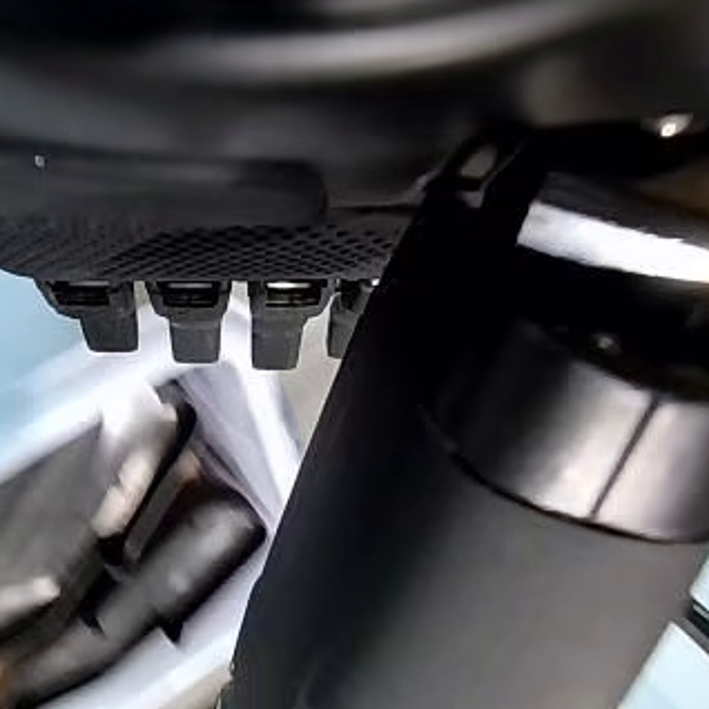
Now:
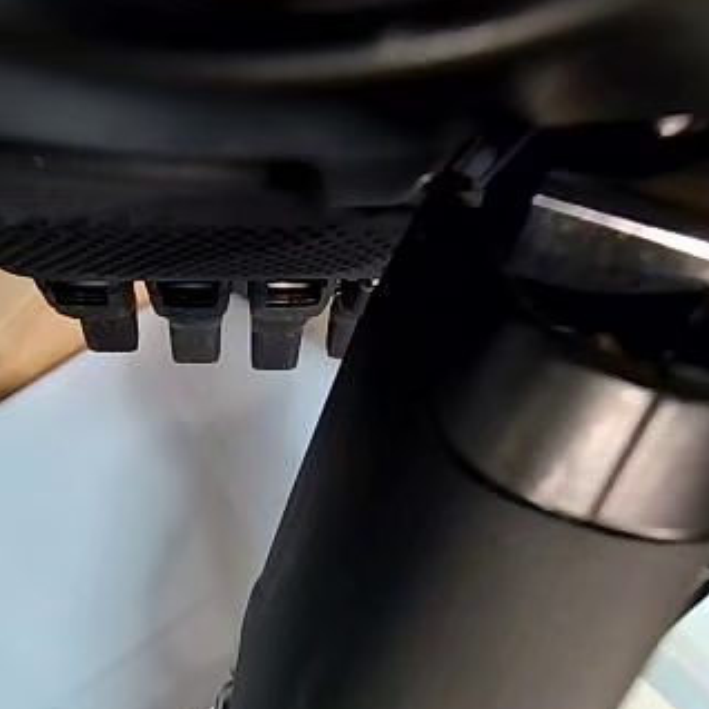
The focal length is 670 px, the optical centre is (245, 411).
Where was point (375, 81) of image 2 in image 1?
on the gripper
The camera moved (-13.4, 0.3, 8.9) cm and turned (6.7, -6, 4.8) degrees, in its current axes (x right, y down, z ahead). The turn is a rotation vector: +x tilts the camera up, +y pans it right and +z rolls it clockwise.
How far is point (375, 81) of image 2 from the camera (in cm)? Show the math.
Match in image 1: it moves with the camera, so can't triangulate
Estimated depth ≈ 4.6 cm
